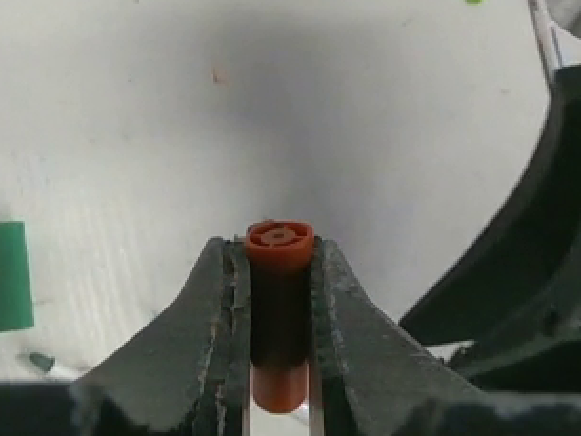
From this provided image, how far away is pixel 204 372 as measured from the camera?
0.272 ft

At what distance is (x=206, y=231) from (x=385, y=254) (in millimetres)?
99

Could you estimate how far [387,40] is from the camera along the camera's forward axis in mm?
354

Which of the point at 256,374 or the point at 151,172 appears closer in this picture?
the point at 256,374

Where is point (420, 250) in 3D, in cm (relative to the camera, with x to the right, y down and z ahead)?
(6.0, 1.5, 35.2)

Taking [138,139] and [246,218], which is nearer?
[138,139]

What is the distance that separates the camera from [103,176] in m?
0.240

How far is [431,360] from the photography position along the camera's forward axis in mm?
88

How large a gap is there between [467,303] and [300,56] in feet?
0.397

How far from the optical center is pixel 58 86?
23.2cm

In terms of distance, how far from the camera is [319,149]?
1.023 ft

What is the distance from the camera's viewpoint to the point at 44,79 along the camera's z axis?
0.751 ft

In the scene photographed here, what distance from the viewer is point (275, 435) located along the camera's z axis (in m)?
0.278

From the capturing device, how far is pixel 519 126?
1.416 ft

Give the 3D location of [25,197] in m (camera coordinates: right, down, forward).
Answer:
(-0.079, -0.006, 0.221)

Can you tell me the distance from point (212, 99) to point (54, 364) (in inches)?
4.34

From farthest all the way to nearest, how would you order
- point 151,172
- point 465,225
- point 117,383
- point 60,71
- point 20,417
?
point 465,225
point 151,172
point 60,71
point 117,383
point 20,417

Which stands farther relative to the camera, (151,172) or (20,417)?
(151,172)

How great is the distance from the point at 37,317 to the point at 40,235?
2.4 cm

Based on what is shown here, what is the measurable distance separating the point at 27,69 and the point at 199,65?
6.7 cm

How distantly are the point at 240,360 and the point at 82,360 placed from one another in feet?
0.482

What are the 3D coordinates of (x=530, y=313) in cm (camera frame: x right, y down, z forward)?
(7.1, 2.8, 22.3)

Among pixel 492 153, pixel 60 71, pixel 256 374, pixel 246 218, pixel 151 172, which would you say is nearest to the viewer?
pixel 256 374
